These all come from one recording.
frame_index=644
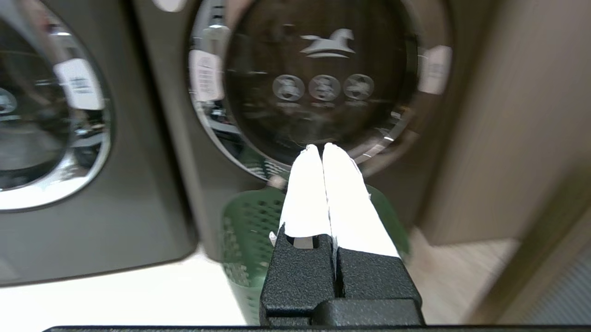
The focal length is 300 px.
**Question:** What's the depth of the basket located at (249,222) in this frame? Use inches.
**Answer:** 30 in.

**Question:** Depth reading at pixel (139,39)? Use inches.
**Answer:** 23 in.

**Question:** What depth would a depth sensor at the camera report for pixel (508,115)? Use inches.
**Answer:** 27 in.

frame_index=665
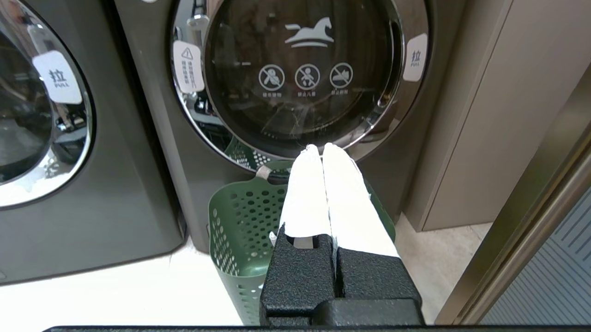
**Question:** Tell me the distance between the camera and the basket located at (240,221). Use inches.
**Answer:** 31 in.

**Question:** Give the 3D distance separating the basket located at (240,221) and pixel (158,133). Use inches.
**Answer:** 12 in.

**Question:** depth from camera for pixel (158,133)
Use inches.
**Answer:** 26 in.

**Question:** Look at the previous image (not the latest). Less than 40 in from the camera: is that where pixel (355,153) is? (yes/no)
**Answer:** Yes.

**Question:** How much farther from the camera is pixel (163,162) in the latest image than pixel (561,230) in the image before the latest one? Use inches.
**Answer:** 13 in.

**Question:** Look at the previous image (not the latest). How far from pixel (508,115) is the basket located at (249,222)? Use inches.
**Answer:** 26 in.

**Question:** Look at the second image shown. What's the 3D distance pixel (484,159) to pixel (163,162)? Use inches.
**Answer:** 35 in.

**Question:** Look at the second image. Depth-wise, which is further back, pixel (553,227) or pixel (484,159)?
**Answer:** Pixel (484,159).

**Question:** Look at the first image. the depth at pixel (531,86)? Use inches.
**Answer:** 26 in.

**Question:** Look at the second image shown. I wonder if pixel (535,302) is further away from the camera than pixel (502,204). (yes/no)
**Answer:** No.

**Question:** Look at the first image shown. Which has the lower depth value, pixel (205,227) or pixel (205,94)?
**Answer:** Pixel (205,94).

